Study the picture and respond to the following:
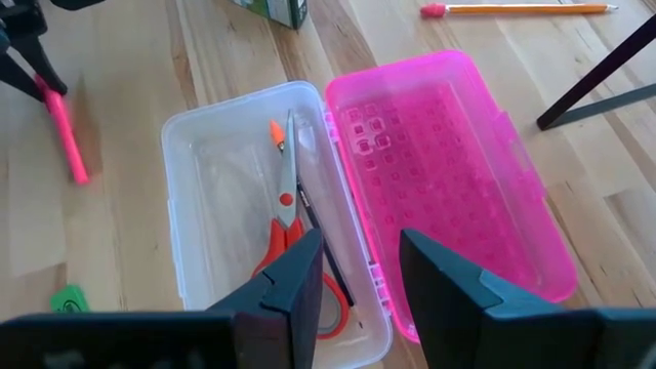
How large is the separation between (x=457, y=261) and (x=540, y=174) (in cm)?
25.6

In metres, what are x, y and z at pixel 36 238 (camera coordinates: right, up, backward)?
(-0.249, -0.043, -0.275)

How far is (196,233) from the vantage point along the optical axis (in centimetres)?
27.1

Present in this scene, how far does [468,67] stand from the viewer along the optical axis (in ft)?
0.938

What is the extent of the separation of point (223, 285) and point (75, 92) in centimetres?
24.3

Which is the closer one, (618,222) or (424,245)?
(424,245)

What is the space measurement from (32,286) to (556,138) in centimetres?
45.8

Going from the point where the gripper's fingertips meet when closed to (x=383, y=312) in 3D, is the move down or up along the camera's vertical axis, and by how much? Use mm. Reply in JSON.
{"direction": "down", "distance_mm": 68}

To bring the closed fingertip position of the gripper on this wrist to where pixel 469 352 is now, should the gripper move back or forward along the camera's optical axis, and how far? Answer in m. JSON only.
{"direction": "back", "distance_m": 0.046}

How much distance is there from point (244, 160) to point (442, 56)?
195 mm

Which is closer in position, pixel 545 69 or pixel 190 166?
pixel 190 166

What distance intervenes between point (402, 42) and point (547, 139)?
0.538ft

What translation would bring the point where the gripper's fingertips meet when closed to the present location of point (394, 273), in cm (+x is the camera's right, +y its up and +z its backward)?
(3.6, -4.9, -14.8)

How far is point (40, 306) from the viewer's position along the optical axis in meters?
0.258

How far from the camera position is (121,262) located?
0.268 m

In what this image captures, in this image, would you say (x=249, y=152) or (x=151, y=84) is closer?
(x=249, y=152)

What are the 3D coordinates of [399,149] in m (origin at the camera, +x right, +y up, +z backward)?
(0.057, 0.032, -0.292)

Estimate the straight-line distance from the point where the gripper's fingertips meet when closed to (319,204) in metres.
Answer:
0.169

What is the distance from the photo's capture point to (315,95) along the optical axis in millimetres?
269

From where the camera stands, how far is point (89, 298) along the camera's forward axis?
0.850 ft

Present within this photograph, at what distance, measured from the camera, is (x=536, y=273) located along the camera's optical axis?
253 millimetres

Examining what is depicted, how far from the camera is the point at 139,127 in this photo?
30.6 centimetres

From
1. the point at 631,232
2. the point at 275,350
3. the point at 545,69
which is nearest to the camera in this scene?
the point at 275,350

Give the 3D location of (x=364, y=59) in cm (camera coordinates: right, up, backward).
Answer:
(2.9, 12.4, -32.5)

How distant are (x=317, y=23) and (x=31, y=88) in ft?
0.867

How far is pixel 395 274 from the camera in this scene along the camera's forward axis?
25.7 centimetres

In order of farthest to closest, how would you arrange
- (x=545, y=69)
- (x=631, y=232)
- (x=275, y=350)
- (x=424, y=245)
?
(x=545, y=69), (x=631, y=232), (x=424, y=245), (x=275, y=350)
